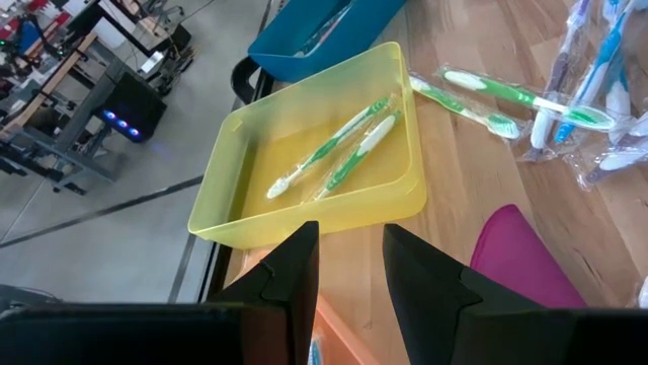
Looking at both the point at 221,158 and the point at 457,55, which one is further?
the point at 221,158

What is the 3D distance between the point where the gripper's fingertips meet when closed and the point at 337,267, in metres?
0.209

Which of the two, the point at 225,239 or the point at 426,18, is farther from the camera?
the point at 426,18

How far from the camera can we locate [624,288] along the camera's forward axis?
0.194 metres

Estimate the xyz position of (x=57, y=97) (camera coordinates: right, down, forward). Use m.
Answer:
(-2.351, -0.765, 2.830)

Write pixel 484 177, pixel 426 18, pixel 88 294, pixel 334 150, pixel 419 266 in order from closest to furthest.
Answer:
pixel 419 266 → pixel 484 177 → pixel 334 150 → pixel 426 18 → pixel 88 294

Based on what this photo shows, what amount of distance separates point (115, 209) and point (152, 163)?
0.469 meters

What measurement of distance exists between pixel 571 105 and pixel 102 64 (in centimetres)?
384.0

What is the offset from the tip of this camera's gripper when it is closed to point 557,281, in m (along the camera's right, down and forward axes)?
(0.137, 0.042, 0.096)

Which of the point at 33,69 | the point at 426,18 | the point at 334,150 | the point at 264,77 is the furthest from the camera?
the point at 33,69

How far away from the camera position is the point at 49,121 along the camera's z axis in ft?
9.024

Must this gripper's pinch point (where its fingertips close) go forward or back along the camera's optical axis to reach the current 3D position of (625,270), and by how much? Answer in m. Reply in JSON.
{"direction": "forward", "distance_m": 0.089}

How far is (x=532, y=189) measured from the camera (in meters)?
0.254

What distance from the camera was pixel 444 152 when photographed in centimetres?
31.7

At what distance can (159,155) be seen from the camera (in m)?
2.810

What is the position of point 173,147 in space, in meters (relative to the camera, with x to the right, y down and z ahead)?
(-1.287, -0.320, 2.757)

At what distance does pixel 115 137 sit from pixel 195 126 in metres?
1.520

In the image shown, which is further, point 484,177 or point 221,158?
point 221,158

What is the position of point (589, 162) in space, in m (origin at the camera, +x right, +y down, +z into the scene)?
(0.196, -0.017, 0.240)

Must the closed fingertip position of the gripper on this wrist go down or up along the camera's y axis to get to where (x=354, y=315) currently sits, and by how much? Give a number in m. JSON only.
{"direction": "down", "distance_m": 0.090}

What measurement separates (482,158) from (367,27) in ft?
0.915

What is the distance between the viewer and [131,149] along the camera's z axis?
3.209 meters

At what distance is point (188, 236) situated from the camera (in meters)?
1.953

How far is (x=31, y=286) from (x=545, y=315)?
3.727 meters

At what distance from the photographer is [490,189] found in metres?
0.273

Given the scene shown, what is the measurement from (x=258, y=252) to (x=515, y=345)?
0.354m

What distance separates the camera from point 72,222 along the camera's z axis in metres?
3.004
